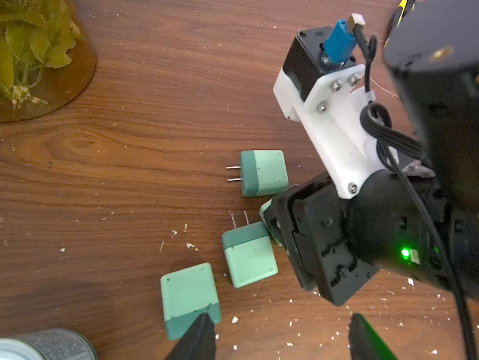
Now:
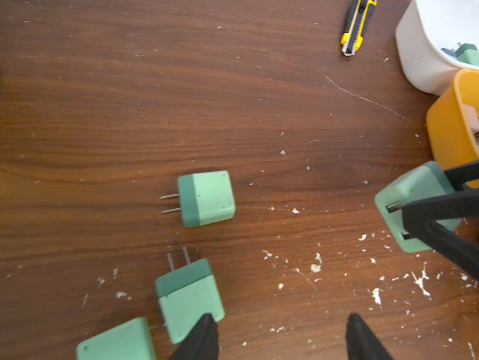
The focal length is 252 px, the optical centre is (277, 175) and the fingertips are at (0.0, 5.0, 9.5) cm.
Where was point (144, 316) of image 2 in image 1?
[210, 263]
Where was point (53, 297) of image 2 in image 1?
[137, 240]
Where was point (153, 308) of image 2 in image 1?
[216, 259]
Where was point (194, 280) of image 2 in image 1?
[254, 237]
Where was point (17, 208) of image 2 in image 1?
[110, 166]
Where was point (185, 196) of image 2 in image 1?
[246, 168]
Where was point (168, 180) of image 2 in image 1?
[229, 156]
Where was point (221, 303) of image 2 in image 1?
[275, 261]
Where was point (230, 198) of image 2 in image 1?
[284, 173]
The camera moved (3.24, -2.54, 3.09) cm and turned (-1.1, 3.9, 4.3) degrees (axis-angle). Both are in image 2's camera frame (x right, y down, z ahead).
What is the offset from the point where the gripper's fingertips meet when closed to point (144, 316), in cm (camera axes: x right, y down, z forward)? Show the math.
Same point in image 1: (210, 263)
Lens distortion: small
Corrected for the turn = (210, 263) rotated by (1.1, -3.9, -4.3) degrees = (199, 265)
Disparity in x = 199 - 144 = 55 px
Pixels from centre = 199 - 277 = -78 px
Depth = (focal length × move right - pixels from centre × move ahead) / disparity = (252 × 3.24 - (-78) × 3.09) / 55 = (816.48 - (-241.02)) / 55 = 1057.5 / 55 = 19.2 cm
Right of the camera ≈ -10.2 cm
Down from the camera ≈ 9.9 cm
Offset = (right, down, depth) - fingertips = (-10.2, 9.9, 19.2) - (0.0, 5.0, 9.5) = (-10.2, 4.9, 9.7) cm
If I closed now, would that point be between the fingertips? no
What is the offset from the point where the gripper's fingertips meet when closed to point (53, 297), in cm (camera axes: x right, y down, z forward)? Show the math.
Same point in image 1: (137, 240)
Lens distortion: small
Corrected for the turn = (137, 240) rotated by (1.1, -3.9, -4.3) degrees = (120, 249)
Disparity in x = 120 - 53 = 67 px
Pixels from centre = 120 - 277 = -157 px
Depth = (focal length × move right - pixels from centre × move ahead) / disparity = (252 × 3.24 - (-157) × 3.09) / 67 = (816.48 - (-485.13)) / 67 = 1301.61 / 67 = 19.4 cm
Right of the camera ≈ -17.4 cm
Down from the camera ≈ 8.7 cm
Offset = (right, down, depth) - fingertips = (-17.4, 8.7, 19.4) - (0.0, 5.0, 9.5) = (-17.4, 3.7, 9.9) cm
If I closed now, would that point be between the fingertips? no
